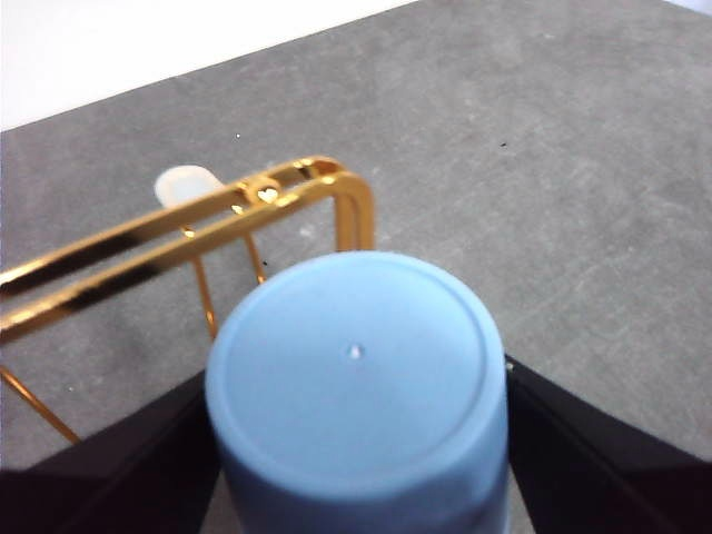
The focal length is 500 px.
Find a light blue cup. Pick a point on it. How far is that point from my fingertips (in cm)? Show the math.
Where the fingertips would meet: pixel (368, 389), depth ≈ 12.3 cm
Light blue cup: pixel (354, 383), depth ≈ 8.9 cm
Forward = object depth - fingertip depth = 8.9 - 12.3 = -3.4 cm
Right of the fingertips ≈ -0.3 cm
Down from the fingertips ≈ -0.9 cm
Straight-line distance = sqrt(forward^2 + right^2 + down^2) = sqrt((-3.4)^2 + (-0.3)^2 + (-0.9)^2) = 3.5 cm
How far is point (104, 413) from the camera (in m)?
0.27
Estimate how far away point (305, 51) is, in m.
0.54
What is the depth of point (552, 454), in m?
0.10
